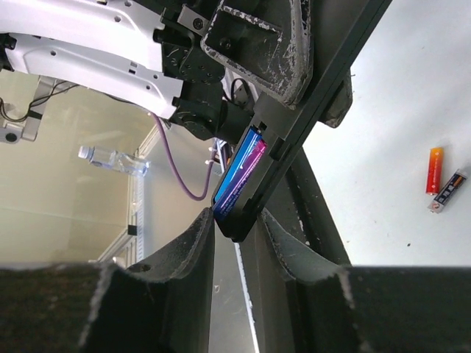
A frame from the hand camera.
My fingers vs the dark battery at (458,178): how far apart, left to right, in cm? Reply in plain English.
The TCP must translate sideways to align with the dark battery at (458,178), by 18.9 centimeters right.
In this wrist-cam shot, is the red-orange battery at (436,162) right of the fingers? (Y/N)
Y
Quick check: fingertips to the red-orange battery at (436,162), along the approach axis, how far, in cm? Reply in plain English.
Counting only the direction the gripper points, the red-orange battery at (436,162) is ahead of the jaw tips by 9.4 centimeters.
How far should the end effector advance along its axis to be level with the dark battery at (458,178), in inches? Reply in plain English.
In the gripper's forward direction, the gap from the tips to the dark battery at (458,178) measures 2.8 inches.
